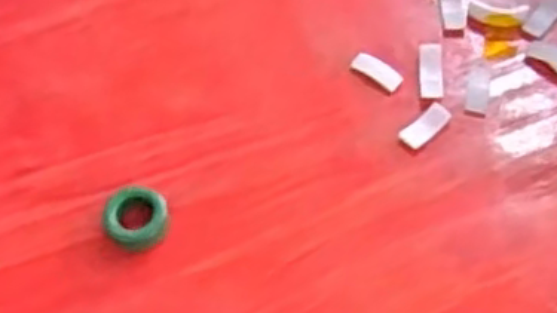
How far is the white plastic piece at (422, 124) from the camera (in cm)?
49.2
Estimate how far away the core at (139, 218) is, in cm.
45.7
